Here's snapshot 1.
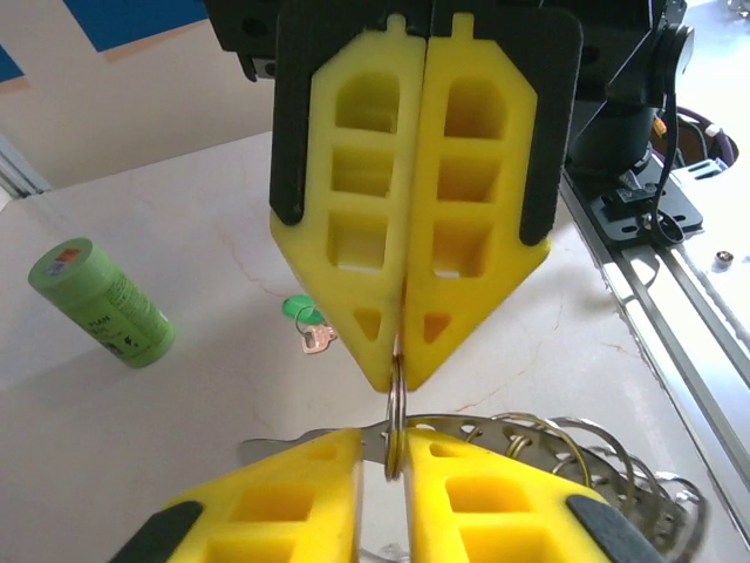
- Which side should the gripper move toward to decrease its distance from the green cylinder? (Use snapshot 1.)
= left
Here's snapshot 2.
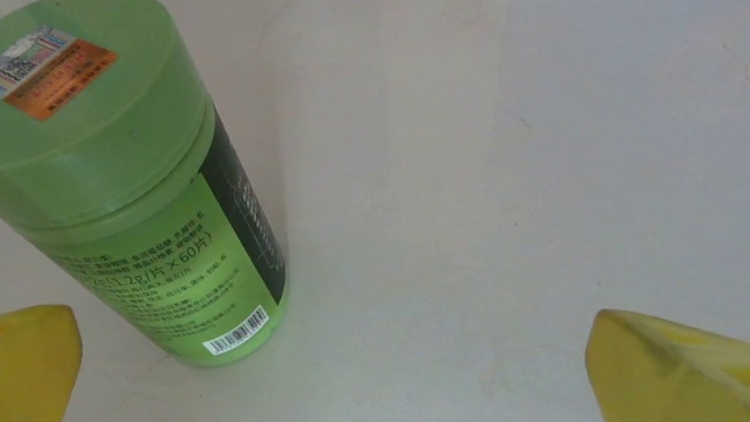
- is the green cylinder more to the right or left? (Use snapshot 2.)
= left
